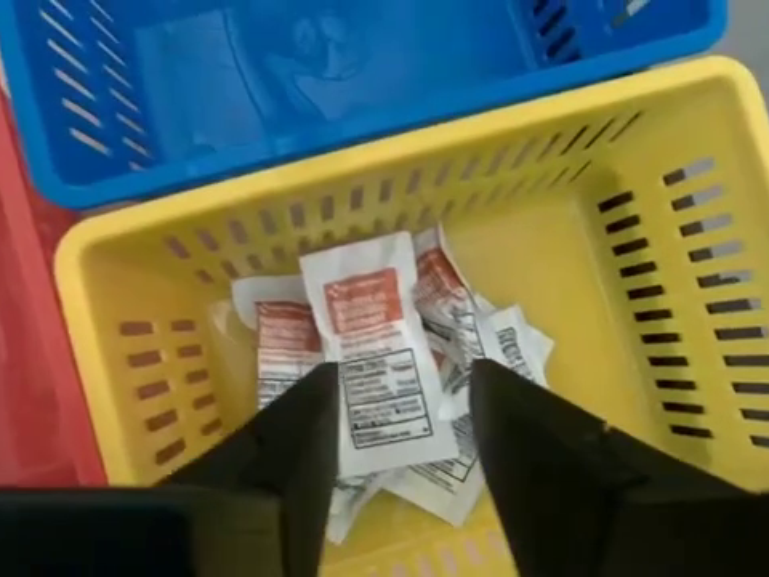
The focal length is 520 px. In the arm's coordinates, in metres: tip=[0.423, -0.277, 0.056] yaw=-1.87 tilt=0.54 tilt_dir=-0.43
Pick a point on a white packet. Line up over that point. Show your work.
White packet: pixel (359, 274)
Going straight down, the gripper lands at: (383, 379)
Offset right in the image: about -0.007 m
Offset up in the image: about 0.028 m
Image right, in the arm's axes = (cos(yaw), sin(yaw)) = (cos(-1.87), sin(-1.87)) = (-0.295, -0.956)
Image up, in the arm's axes = (-sin(yaw), cos(yaw)) = (0.956, -0.295)
Move = offset right * image right + offset up * image up = -0.007 * (-0.295, -0.956) + 0.028 * (0.956, -0.295) = (0.029, -0.002) m
Goal = tip + move = (0.423, -0.277) + (0.029, -0.002) = (0.452, -0.279) m
Length of the move = sqrt(0.029^2 + (-0.002)^2) = 0.029 m
Lined up to begin with (within 0.02 m)? 0.029 >= 0.02, so no
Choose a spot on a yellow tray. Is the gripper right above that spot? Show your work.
Yellow tray: pixel (604, 189)
Going straight down, the gripper lands at: (383, 379)
Offset right in the image: about 0.067 m
Offset up in the image: about 0.056 m
Image right, in the arm's axes = (cos(yaw), sin(yaw)) = (cos(-1.87), sin(-1.87)) = (-0.295, -0.956)
Image up, in the arm's axes = (-sin(yaw), cos(yaw)) = (0.956, -0.295)
Move = offset right * image right + offset up * image up = 0.067 * (-0.295, -0.956) + 0.056 * (0.956, -0.295) = (0.034, -0.081) m
Goal = tip + move = (0.423, -0.277) + (0.034, -0.081) = (0.457, -0.358) m
Length of the move = sqrt(0.034^2 + (-0.081)^2) = 0.088 m
Lined up (within 0.02 m)? 0.088 >= 0.02, so no
